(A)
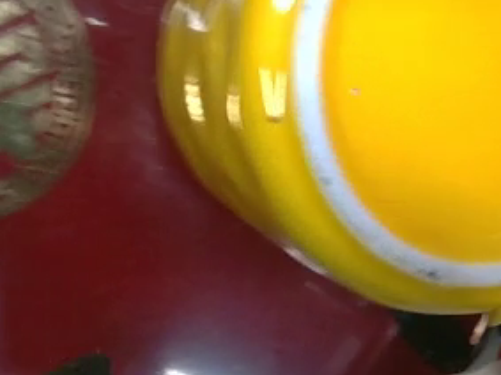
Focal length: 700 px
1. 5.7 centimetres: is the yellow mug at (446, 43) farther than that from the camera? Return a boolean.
true
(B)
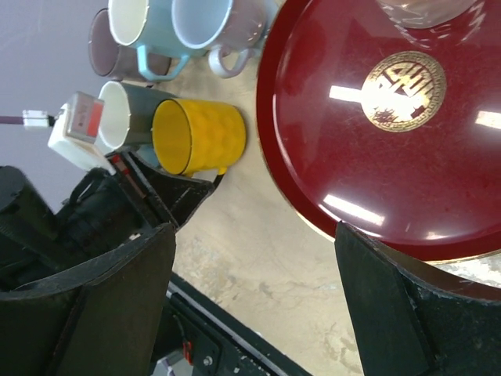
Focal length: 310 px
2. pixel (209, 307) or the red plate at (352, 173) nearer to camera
The red plate at (352, 173), it seems.
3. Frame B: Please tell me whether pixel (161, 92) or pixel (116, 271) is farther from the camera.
pixel (161, 92)
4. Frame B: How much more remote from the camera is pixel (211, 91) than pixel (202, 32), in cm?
About 10.1 centimetres further away.
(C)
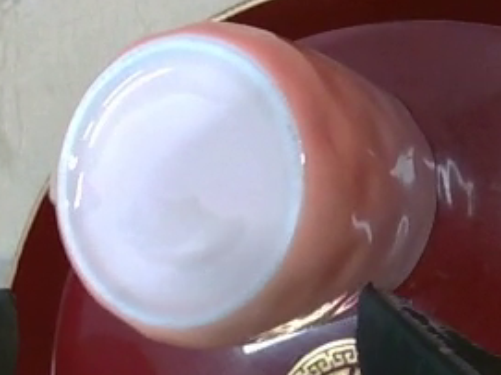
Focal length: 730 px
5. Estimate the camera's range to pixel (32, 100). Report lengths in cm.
Its depth is about 32.1 centimetres.
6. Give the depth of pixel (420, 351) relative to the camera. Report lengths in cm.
Maybe 10.9 centimetres.
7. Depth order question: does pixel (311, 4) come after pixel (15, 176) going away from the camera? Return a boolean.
false
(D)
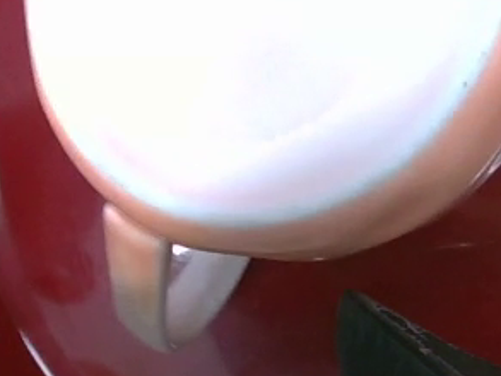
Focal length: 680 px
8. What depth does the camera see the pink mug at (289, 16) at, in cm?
About 9.3 centimetres.
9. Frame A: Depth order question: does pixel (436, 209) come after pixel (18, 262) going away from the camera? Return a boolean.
false
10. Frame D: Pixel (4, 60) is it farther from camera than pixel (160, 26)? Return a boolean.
true
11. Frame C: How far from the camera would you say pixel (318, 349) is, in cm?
The depth is 25.3 centimetres.
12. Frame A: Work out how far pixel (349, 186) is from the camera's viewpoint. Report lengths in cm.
Somewhere near 10.5 centimetres.
